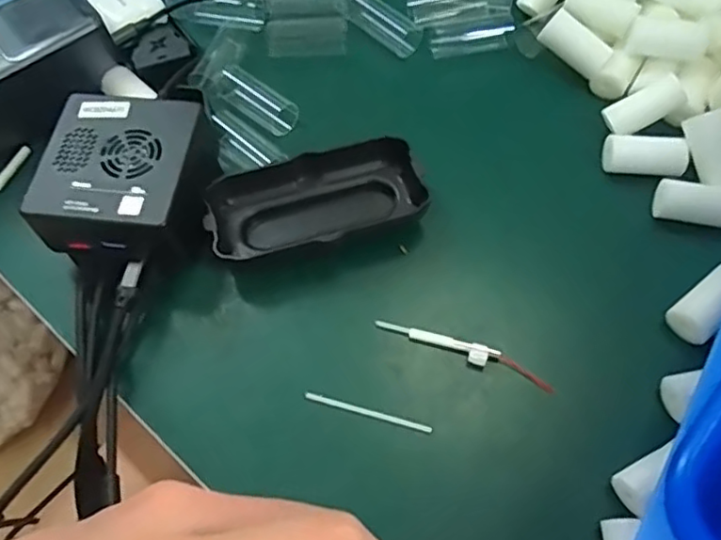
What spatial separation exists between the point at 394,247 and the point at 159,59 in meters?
0.189

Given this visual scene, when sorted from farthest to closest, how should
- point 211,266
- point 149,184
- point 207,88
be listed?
point 207,88, point 211,266, point 149,184

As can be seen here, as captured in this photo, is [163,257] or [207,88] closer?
[163,257]

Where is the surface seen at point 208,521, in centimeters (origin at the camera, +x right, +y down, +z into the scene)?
(-3.6, 5.9, 14.5)

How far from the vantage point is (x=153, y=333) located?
1.032 feet

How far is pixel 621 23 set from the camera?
0.367 meters

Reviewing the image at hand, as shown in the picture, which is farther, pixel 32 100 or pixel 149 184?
pixel 32 100

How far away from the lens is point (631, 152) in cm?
33.0

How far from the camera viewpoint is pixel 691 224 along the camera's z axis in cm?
32.2

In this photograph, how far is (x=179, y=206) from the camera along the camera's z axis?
0.307m

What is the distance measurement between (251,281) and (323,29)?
18.0 centimetres

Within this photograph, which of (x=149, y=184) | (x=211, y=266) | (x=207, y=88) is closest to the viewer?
(x=149, y=184)

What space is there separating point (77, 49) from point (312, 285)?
7.67 inches

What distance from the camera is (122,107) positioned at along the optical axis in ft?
1.036

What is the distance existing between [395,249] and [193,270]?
10.7cm

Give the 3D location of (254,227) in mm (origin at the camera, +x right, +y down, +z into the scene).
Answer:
(-58, -23, 336)

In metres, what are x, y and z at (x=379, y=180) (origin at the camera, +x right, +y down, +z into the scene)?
(0.011, -0.049, 0.338)

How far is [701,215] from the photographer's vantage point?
1.045 feet

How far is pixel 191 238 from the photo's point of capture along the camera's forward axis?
0.320 m

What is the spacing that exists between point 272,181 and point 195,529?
219 millimetres

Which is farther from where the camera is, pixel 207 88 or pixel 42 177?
pixel 207 88

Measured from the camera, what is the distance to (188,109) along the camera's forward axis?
31.3 cm

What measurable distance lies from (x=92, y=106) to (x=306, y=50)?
0.141 metres
